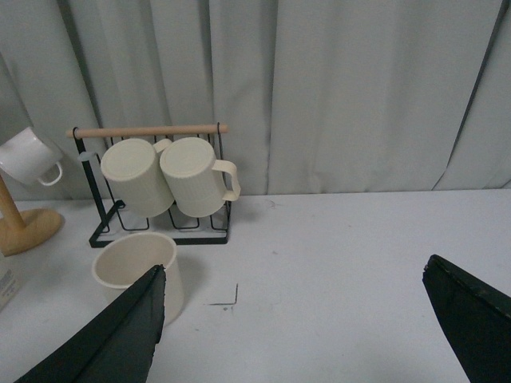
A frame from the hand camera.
What's the depth of the cup at x=192, y=169 in this frame? Round it. Reply in plain English.
=> 0.42 metres.
Is the cup at x=192, y=169 left or right of the gripper, and by how much? Round it. Reply in plain English.
=> Just about 0.09 metres to the left.
